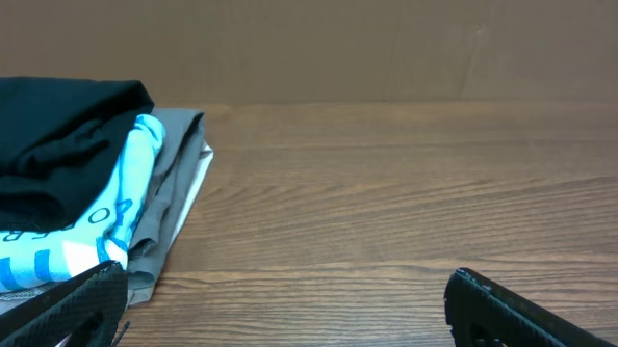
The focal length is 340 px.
Operator: What distance along the pointing axis separates the jaws from the black fabric at 44,127? (in millimetres) A rough figure will do.
Robot: 183mm.
Operator: Horizontal alignment with the black fabric at 44,127 requires moving which way, left or right?
Robot: Left.
